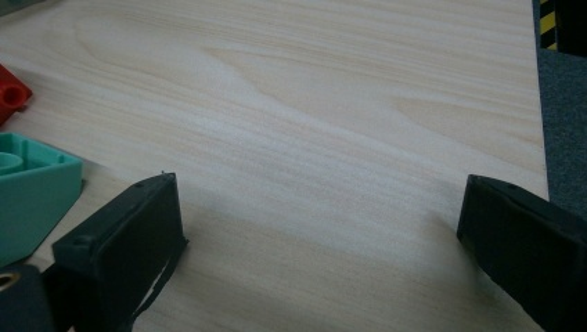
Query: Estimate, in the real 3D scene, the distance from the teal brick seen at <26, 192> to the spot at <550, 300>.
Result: around 13.3 cm
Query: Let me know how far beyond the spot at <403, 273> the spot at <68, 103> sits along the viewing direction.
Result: around 3.1 cm
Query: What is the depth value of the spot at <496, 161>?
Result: around 11.1 cm
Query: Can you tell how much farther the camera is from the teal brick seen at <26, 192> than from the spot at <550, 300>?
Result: around 2.4 cm
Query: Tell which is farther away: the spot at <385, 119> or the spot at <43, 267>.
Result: the spot at <385, 119>
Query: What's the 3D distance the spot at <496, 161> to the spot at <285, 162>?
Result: around 7.8 cm
